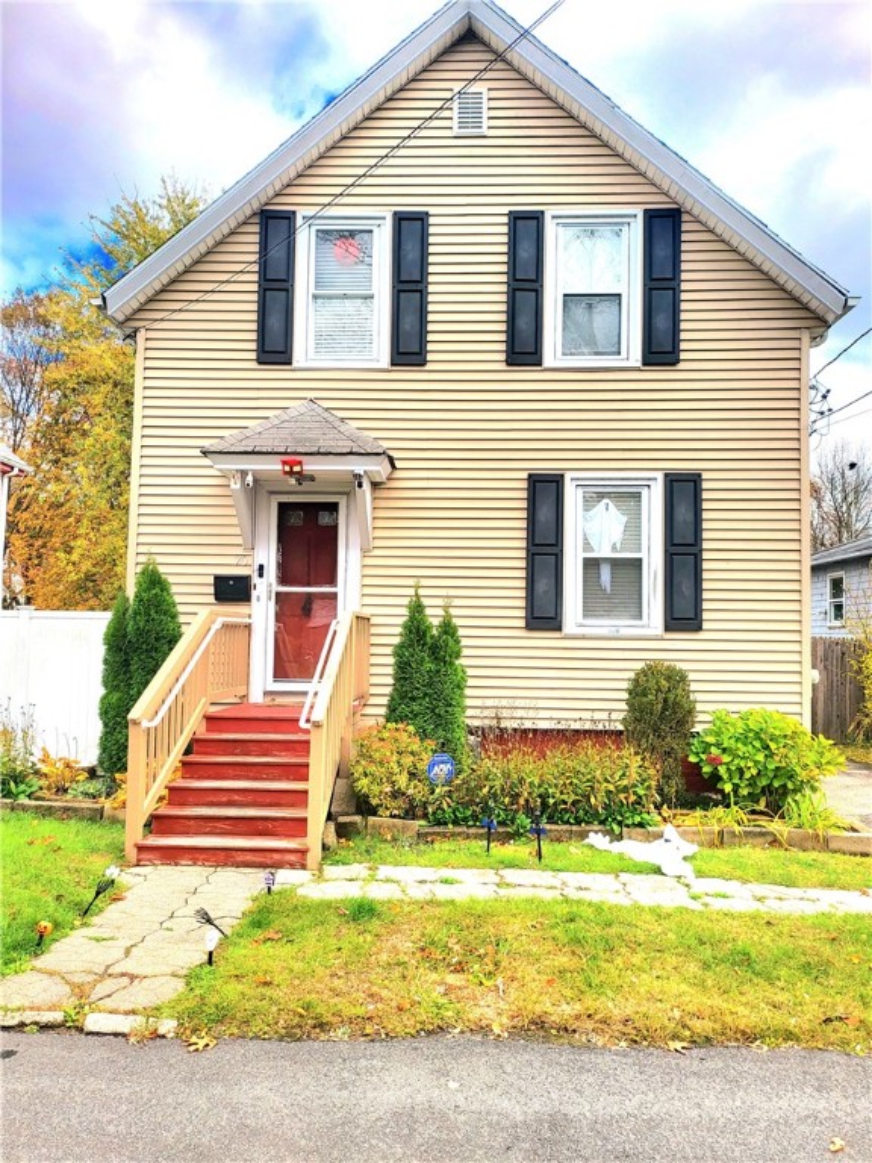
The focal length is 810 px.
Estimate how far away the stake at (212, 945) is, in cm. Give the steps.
Opposite edges: (217, 927), (207, 965)
Physical span ≈ 19.9 cm
Apparent span = sqrt((217 - 207)^2 + (965 - 927)^2) = 39 px
Depth = focal length * physical span / apparent span = 810 * 19.9 / 39 = 413.3 cm
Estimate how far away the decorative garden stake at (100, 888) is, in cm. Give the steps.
Opposite edges: (115, 865), (83, 918)
Physical span ≈ 37.2 cm
Apparent span = sqrt((115 - 83)^2 + (918 - 865)^2) = 62 px
Depth = focal length * physical span / apparent span = 810 * 37.2 / 62 = 486.0 cm
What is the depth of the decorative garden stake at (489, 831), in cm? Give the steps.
Opposite edges: (492, 808), (488, 853)
Physical span ≈ 34.6 cm
Apparent span = sqrt((492 - 488)^2 + (853 - 808)^2) = 45 px
Depth = focal length * physical span / apparent span = 810 * 34.6 / 45 = 622.8 cm
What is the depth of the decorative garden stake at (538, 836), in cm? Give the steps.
Opposite edges: (539, 811), (539, 862)
Physical span ≈ 35.2 cm
Apparent span = 862 - 811 = 51 px
Depth = focal length * physical span / apparent span = 810 * 35.2 / 51 = 559.1 cm
